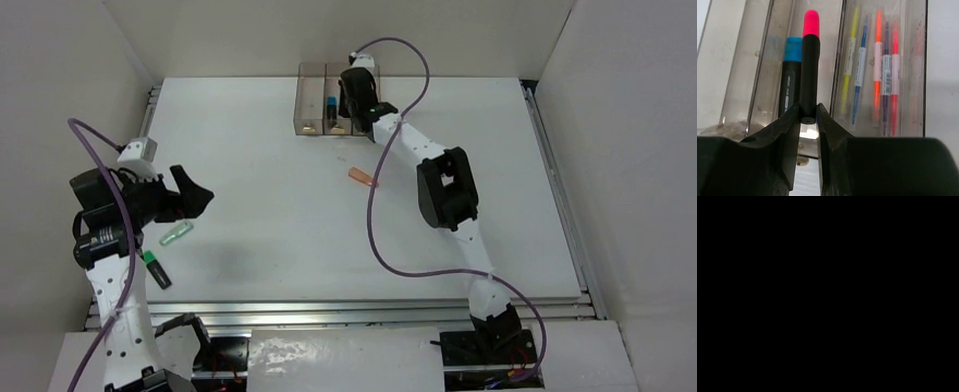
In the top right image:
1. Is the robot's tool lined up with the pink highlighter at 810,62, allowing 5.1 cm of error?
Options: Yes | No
Yes
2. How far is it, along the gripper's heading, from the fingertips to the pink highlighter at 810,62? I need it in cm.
2.6 cm.
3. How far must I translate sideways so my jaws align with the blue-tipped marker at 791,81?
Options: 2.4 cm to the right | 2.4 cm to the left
2.4 cm to the left
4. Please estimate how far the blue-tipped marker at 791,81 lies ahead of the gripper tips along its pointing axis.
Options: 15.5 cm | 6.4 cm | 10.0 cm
6.4 cm
